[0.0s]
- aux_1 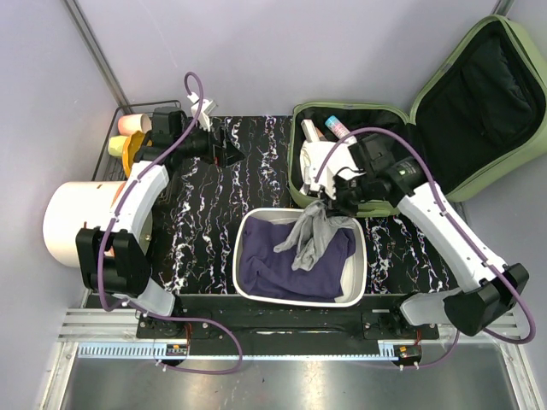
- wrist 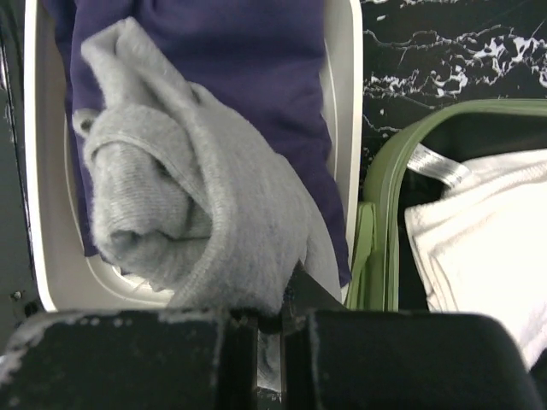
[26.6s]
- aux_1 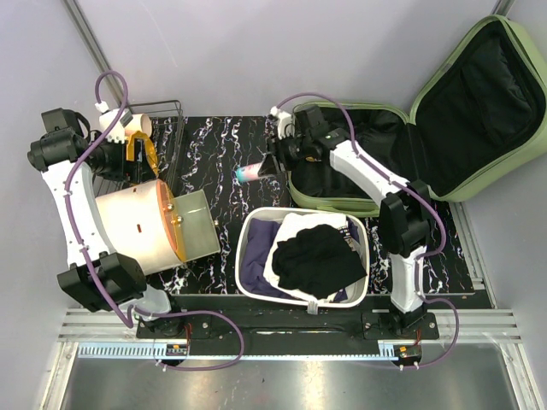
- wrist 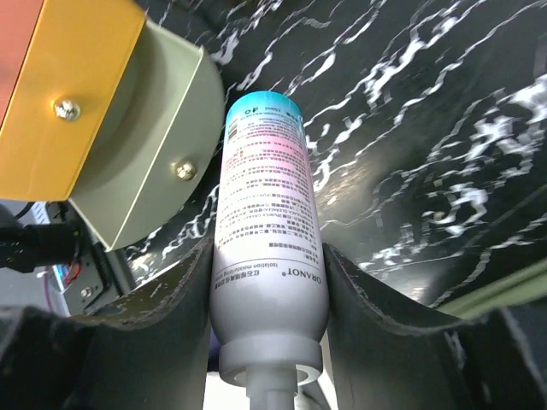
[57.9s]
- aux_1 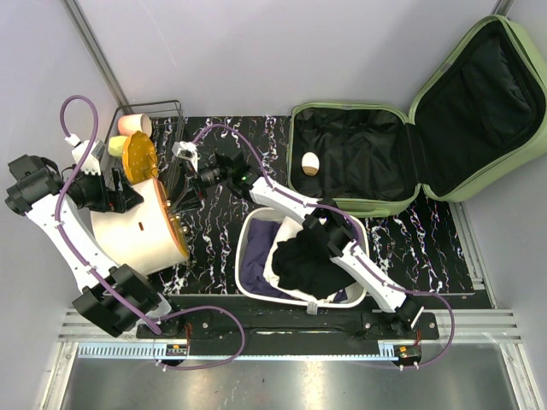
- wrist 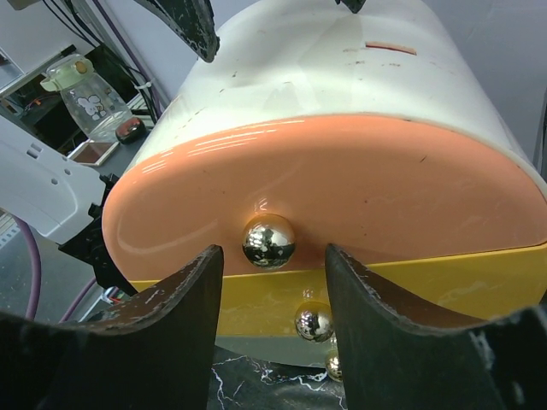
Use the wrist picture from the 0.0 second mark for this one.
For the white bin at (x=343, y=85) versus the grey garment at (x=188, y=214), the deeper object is the white bin.
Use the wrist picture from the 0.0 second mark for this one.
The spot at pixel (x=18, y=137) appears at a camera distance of 34 cm.
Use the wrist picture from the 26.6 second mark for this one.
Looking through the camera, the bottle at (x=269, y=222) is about 12 cm away.
